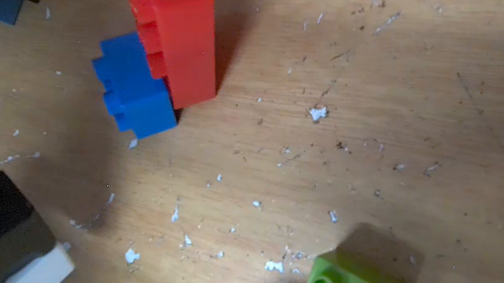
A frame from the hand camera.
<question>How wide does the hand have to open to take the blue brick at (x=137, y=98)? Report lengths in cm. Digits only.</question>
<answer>2.3</answer>
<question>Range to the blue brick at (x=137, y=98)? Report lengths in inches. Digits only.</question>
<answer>6.4</answer>
